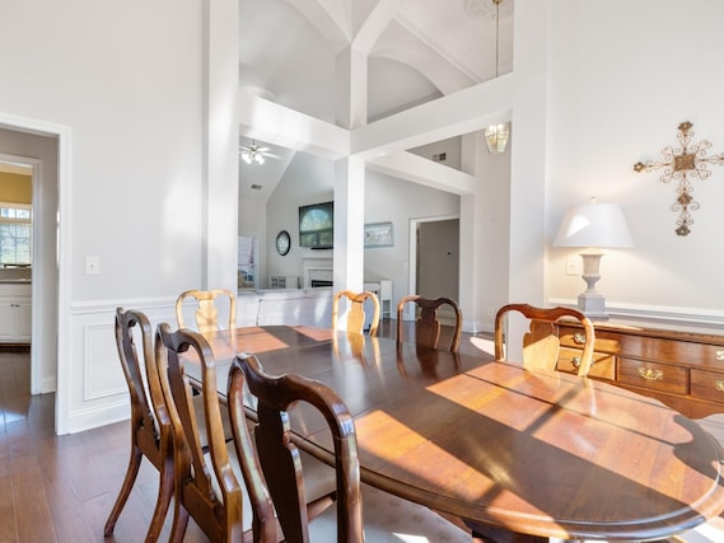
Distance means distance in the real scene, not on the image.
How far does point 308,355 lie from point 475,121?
2345 millimetres

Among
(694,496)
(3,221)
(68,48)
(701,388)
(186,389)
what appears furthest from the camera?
(3,221)

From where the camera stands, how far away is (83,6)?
8.44 ft

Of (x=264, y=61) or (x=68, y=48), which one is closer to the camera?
(x=68, y=48)

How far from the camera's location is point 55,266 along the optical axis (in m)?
3.28

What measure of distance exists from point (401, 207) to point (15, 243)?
6468 mm

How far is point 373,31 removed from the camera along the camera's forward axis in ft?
13.2

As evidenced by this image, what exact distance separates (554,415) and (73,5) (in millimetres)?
3645

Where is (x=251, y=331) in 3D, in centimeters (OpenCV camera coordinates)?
(-69, 37, 232)

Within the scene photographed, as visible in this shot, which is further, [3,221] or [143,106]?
[3,221]

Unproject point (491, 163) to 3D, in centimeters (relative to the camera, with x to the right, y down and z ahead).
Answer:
(211, -175, 595)

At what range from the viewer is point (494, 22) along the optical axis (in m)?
4.35

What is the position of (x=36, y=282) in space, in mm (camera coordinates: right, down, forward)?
(-2804, 99, 3237)

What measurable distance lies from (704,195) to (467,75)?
389 cm

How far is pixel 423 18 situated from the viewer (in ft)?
14.6

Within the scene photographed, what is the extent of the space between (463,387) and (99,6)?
344cm

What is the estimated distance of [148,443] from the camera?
1479mm

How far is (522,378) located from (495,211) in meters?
5.00

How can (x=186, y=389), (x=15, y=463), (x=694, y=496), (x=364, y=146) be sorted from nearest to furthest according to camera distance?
(x=694, y=496) < (x=186, y=389) < (x=15, y=463) < (x=364, y=146)

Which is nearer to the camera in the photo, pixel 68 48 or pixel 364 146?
pixel 68 48

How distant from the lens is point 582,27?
238 cm

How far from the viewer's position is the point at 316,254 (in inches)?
343

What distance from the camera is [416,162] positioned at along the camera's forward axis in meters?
4.96
